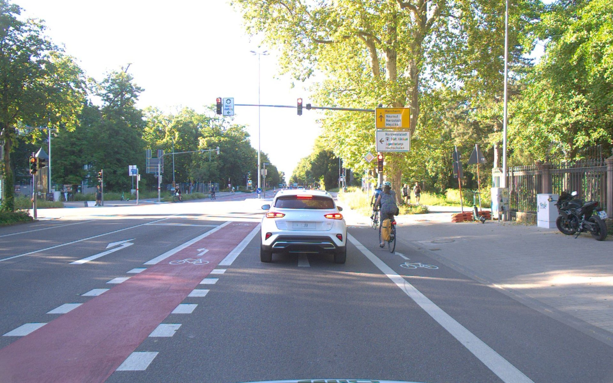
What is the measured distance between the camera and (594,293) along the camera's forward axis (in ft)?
25.3

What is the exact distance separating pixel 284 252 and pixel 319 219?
1147mm

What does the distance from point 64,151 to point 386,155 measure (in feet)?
160

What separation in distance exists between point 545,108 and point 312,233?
44.3 ft

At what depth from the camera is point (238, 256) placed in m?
11.7

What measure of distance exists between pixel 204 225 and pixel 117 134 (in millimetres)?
50574

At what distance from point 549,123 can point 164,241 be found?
1457 centimetres

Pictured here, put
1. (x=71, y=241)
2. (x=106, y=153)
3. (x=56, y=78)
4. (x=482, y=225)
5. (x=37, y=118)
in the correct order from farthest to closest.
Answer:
(x=106, y=153) → (x=56, y=78) → (x=37, y=118) → (x=482, y=225) → (x=71, y=241)

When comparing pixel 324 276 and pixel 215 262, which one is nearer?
pixel 324 276

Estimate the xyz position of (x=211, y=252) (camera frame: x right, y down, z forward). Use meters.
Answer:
(-2.36, 1.45, 12.18)

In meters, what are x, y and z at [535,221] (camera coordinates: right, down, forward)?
(7.98, 1.11, 18.34)

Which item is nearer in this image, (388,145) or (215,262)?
(215,262)

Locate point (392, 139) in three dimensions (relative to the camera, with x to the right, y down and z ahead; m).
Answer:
(4.14, -2.38, 26.49)

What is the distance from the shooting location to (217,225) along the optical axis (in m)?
20.5

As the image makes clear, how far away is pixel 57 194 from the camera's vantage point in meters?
58.0

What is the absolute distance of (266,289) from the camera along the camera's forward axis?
7.89 m

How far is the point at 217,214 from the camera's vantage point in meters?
28.0

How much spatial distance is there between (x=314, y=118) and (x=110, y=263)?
21.2m

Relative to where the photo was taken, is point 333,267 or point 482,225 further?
point 482,225

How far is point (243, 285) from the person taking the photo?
8.20m

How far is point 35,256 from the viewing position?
11306 mm

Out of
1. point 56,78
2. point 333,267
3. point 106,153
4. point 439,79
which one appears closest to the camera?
point 333,267

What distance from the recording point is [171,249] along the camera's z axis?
12821 mm
